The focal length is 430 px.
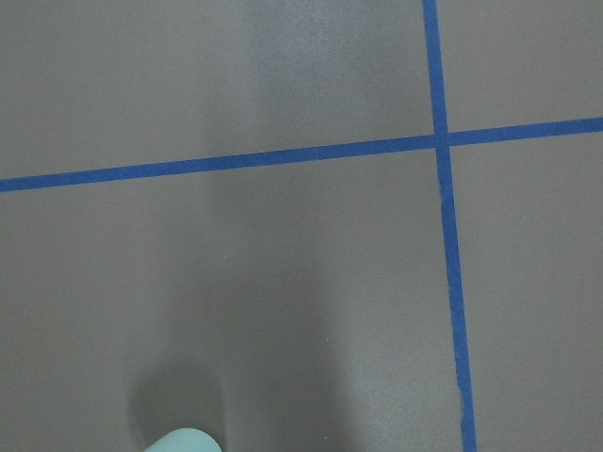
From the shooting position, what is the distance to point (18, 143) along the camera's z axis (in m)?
0.352

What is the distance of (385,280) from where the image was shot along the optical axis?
32.5cm

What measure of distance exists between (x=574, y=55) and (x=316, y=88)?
189 millimetres

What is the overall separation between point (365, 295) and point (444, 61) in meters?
0.184

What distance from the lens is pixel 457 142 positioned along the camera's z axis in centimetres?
32.2

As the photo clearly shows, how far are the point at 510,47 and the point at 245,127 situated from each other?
0.673ft

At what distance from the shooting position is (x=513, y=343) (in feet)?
1.039

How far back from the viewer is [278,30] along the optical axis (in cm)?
33.5

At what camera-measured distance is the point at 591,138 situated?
12.34 inches

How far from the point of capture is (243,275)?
13.19 inches

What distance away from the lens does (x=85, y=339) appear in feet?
1.132

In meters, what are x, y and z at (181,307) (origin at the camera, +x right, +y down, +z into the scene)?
(-0.094, 0.065, 0.339)

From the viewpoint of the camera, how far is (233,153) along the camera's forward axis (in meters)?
0.337

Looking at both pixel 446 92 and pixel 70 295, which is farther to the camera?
pixel 70 295

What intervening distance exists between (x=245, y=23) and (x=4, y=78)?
0.669 ft

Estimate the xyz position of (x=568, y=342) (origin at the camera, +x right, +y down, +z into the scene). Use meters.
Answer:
(0.193, 0.085, 0.313)

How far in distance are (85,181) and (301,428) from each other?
257mm

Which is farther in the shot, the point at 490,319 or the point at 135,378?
the point at 135,378

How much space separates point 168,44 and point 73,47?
79mm

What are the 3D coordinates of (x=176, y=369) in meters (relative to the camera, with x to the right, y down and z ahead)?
(-0.097, 0.113, 0.338)

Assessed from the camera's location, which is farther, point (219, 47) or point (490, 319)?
point (219, 47)
